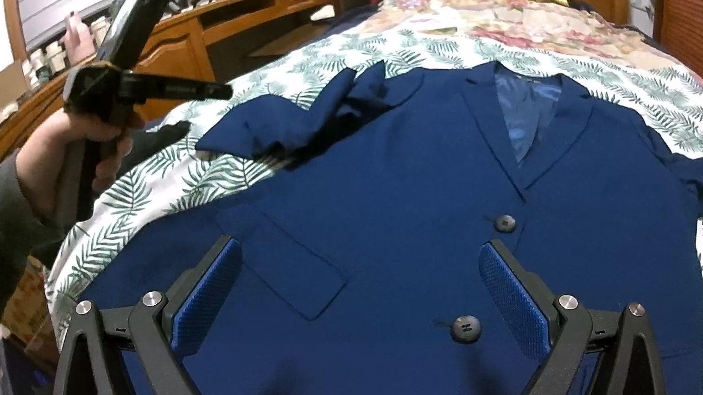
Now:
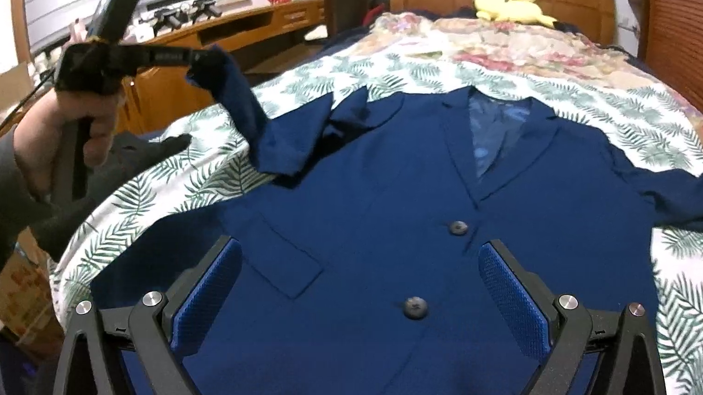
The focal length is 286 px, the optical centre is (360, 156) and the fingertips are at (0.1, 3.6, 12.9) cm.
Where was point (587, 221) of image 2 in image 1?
[635, 211]
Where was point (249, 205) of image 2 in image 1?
[254, 198]
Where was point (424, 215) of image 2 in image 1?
[463, 208]
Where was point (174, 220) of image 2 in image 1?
[171, 219]
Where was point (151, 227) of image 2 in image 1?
[145, 228]
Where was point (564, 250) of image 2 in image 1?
[615, 245]
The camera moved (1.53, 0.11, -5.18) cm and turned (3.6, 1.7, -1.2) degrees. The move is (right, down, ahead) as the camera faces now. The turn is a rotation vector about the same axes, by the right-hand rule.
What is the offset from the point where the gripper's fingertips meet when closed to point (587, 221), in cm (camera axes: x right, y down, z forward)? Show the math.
In image 1: (635, 211)
Lens distortion: too large to triangulate
Depth by eye ≈ 22.5 cm
Right of the camera ≈ 23.9 cm
Down from the camera ≈ 6.8 cm
From the fingertips = (right, down, depth) - fingertips = (23.9, 6.8, 22.5) - (0.1, 3.6, 12.9) = (23.8, 3.2, 9.6) cm
Is that point where the fingertips would close? no
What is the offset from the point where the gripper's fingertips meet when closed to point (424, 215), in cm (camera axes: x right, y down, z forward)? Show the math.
In image 1: (463, 208)
Lens distortion: too large to triangulate
Depth by eye ≈ 28.5 cm
Right of the camera ≈ 6.6 cm
Down from the camera ≈ 6.0 cm
From the fingertips = (right, down, depth) - fingertips = (6.6, 6.0, 28.5) - (0.1, 3.6, 12.9) = (6.5, 2.4, 15.6) cm
Is that point where the fingertips would close? no
